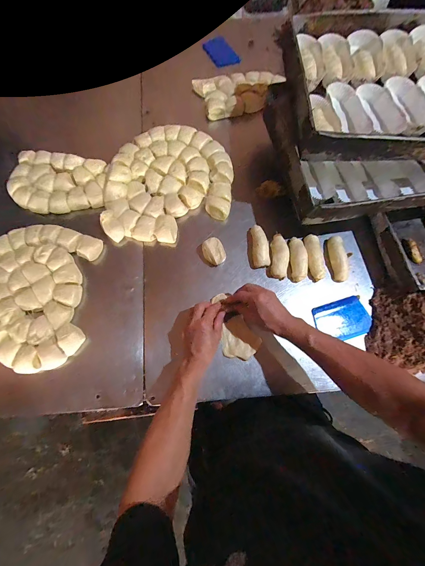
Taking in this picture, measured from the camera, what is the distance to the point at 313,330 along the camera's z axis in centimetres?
44.1

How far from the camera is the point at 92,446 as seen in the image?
1.217 metres

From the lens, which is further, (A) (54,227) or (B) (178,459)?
(A) (54,227)

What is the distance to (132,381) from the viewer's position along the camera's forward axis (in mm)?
488

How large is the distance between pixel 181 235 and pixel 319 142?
342 mm

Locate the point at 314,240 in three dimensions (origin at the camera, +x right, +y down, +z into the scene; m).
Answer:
(0.239, -0.095, 0.590)

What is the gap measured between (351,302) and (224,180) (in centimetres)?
42.6

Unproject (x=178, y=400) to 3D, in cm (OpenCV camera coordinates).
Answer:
(-5.9, 19.9, 38.8)

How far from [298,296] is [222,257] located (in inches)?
7.72

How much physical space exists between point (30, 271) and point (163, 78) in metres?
0.699

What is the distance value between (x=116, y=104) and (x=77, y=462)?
1.630 meters

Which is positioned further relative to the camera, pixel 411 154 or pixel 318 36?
pixel 318 36

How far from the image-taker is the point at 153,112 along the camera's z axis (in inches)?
29.70

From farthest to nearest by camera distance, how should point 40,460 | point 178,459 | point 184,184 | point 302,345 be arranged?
point 40,460 > point 184,184 > point 302,345 > point 178,459

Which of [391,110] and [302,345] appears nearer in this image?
[302,345]

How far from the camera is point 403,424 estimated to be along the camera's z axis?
32.2cm

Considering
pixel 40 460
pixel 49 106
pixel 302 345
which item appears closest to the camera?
pixel 302 345

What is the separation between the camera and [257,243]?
1.882 ft

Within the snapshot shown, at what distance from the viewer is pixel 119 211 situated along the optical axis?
584 millimetres

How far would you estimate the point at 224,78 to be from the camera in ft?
2.441

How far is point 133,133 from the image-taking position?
73.7cm

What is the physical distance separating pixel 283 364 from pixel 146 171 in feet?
1.919

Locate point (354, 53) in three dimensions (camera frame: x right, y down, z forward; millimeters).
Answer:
(348, -561, 650)
